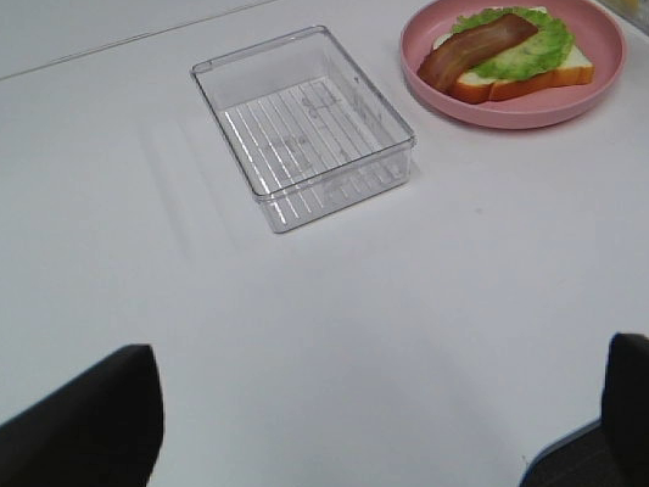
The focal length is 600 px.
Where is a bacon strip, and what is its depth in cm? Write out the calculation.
Position in the image: (469, 48)
Edges: (424, 80), (520, 17)
Apparent span = sqrt((520 - 424)^2 + (80 - 17)^2) = 115 px
Actual span: about 11.5 cm
Depth = focal length * actual span / apparent span = 600 * 11.5 / 115 = 60.0 cm
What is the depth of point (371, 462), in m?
0.353
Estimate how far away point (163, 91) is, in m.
0.598
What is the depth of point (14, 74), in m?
0.630
